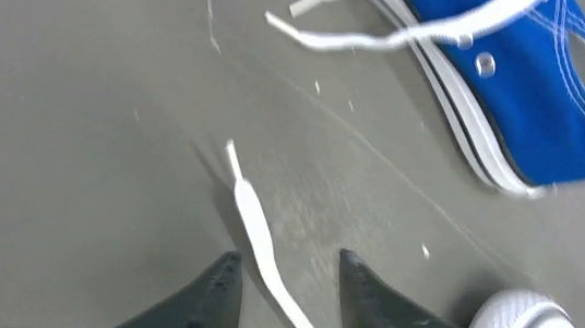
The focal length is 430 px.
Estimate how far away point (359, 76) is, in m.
0.222
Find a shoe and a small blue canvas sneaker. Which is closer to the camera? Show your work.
Shoe: at (518, 319), depth ≈ 21.2 cm
Small blue canvas sneaker: at (492, 23), depth ≈ 18.3 cm
Compare the depths: 18.3 < 21.2
Closer to the camera: small blue canvas sneaker
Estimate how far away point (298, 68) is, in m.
0.209
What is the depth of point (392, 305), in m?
0.095
